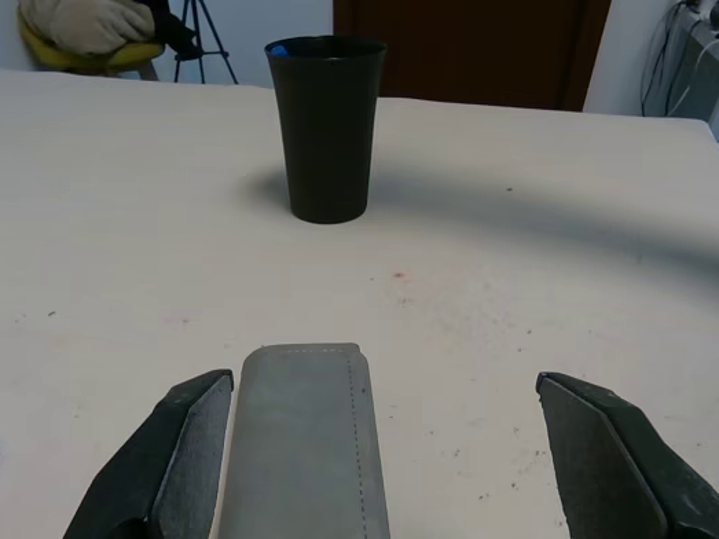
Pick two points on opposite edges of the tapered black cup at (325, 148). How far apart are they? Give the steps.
Real span: about 13.2 cm
Endpoints: (325, 36), (325, 223)
Span in the image = 223 - 36 = 187 px
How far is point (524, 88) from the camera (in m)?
1.932
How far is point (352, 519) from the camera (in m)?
0.178
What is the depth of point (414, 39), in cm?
193.5
